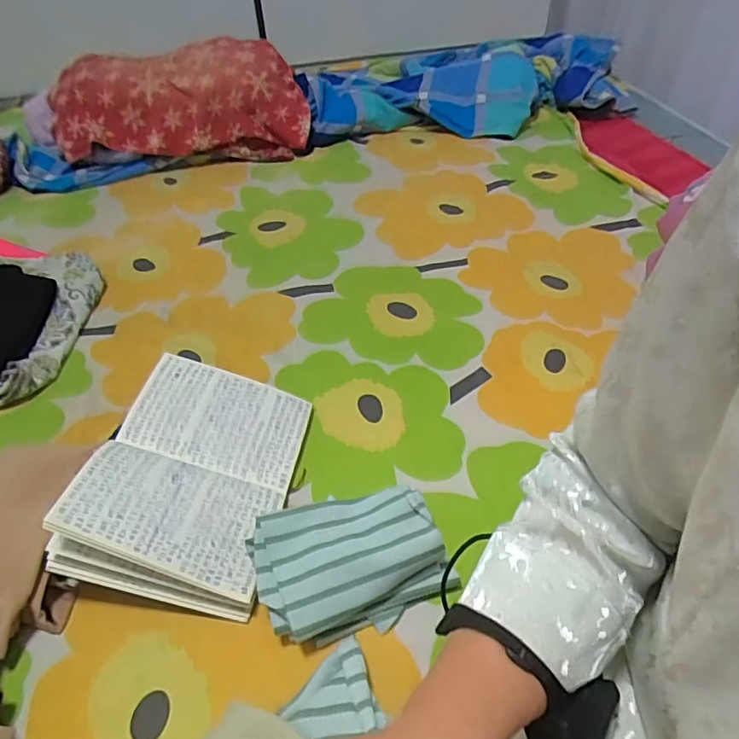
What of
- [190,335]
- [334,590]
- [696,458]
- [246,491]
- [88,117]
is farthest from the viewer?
[88,117]

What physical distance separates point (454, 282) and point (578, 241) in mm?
274

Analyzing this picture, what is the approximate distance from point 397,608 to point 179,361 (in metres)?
0.40

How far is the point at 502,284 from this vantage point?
2.963ft

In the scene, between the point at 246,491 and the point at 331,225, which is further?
the point at 331,225

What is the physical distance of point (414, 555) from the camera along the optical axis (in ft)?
1.70

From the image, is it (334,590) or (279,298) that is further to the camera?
(279,298)

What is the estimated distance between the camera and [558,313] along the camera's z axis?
0.86 metres

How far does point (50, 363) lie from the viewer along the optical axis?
0.79 m

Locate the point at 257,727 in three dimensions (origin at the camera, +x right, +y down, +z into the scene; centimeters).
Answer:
(-9.3, 29.8, 43.6)

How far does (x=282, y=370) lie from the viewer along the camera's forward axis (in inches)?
30.52

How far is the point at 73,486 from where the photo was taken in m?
0.51

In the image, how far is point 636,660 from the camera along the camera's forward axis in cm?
30.4

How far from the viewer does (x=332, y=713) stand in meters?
0.45

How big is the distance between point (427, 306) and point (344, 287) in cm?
15.0

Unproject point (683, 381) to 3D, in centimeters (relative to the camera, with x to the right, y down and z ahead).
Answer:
(13.0, 0.5, 21.7)

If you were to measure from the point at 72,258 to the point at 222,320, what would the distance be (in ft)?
0.98

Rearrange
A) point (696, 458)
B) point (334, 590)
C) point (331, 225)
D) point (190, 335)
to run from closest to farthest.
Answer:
1. point (696, 458)
2. point (334, 590)
3. point (190, 335)
4. point (331, 225)

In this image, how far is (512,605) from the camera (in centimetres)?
27.0

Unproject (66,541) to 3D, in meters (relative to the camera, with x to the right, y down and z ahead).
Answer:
(-0.289, 0.164, 0.499)

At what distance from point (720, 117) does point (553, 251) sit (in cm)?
88.4

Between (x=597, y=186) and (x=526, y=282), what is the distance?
1.308 ft

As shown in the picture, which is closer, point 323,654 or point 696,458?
point 696,458
